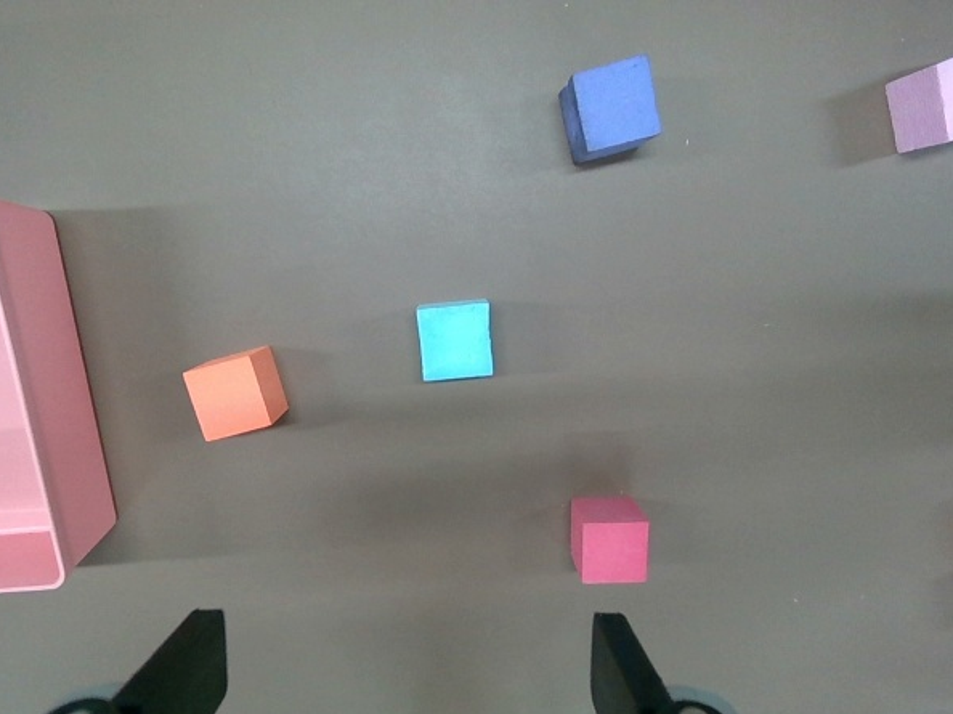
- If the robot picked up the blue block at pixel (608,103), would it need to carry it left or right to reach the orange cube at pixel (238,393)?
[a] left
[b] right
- a
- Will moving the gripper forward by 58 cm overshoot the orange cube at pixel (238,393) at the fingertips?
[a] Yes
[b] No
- a
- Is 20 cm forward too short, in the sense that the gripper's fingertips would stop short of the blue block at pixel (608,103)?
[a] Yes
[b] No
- a
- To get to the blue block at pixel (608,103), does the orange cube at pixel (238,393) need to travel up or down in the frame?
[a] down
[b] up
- b
